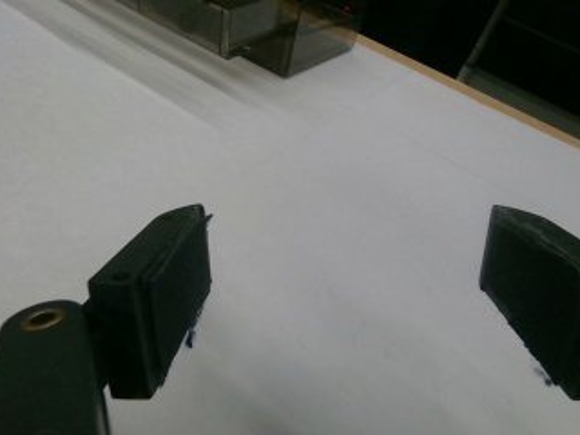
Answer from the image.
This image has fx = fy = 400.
1. Point 483,82 further away than the organiser at 249,28?
Yes
2. Point 153,376 further away than point 200,62?
No
3. Point 252,267 further away than point 207,145?
No
4. Point 265,354 further away than point 448,67?
No
5. Estimate how far point 252,267 lies from the organiser at 249,28 in the physical scene. Reply in plain English.
approx 0.169 metres
